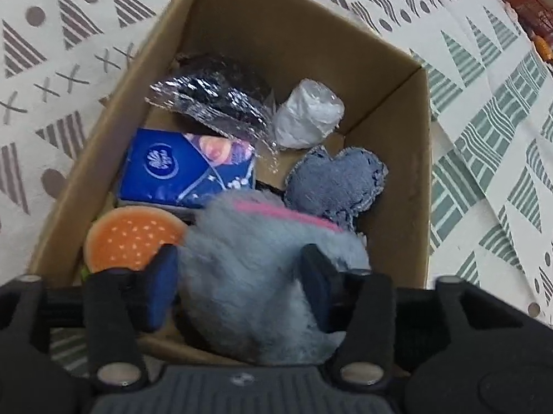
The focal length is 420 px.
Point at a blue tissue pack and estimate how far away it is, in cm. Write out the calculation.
Pixel: (173, 171)
Opposite edges: (123, 168), (254, 181)
Size in pixels = sqrt((254 - 123)**2 + (181 - 168)**2) = 132 px
True size ~ 7.2 cm
Distance = focal length * true size / size in pixels = 420 * 7.2 / 132 = 22.9 cm
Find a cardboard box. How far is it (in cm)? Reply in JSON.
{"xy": [228, 8], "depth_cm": 25.2}
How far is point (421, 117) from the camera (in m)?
0.23
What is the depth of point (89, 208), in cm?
17.7
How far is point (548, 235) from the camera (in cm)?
38.5
